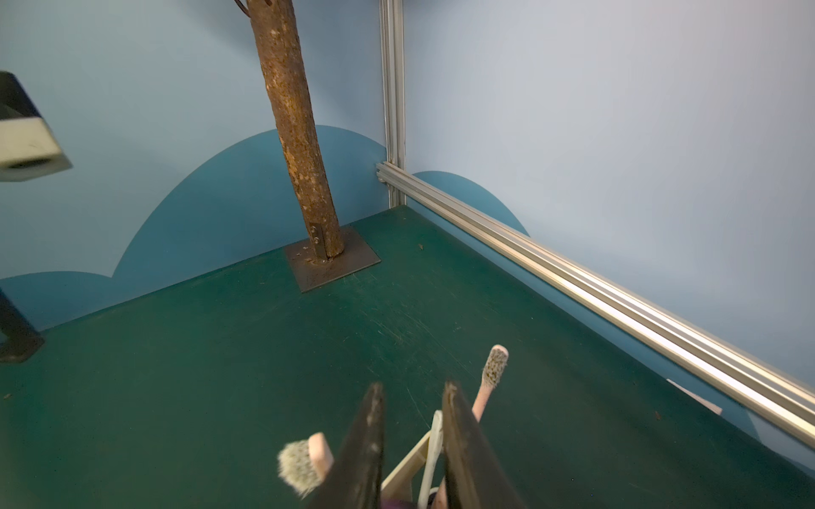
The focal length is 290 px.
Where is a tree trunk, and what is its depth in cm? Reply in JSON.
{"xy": [276, 37], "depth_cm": 34.4}
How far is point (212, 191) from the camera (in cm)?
50.1
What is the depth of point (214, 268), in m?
0.535
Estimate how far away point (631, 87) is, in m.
0.308
